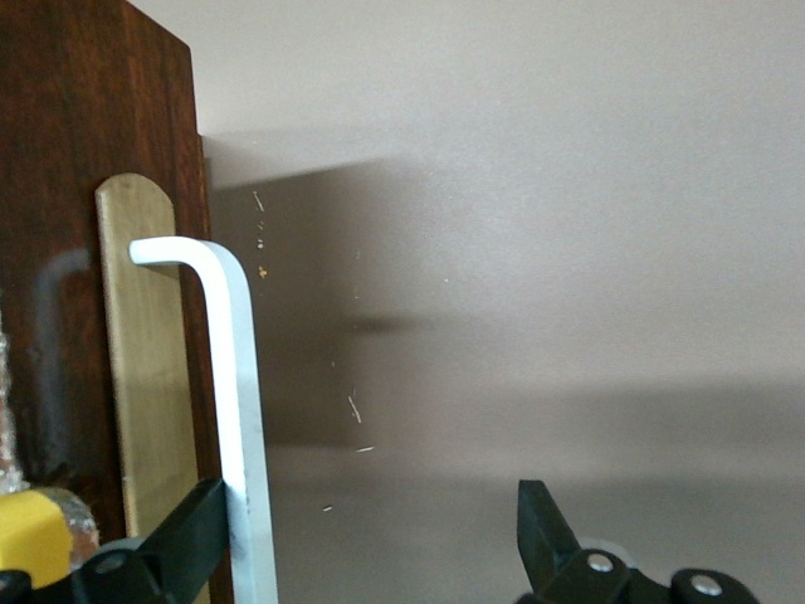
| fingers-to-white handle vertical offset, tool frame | 3 inches up |
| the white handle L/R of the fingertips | left |
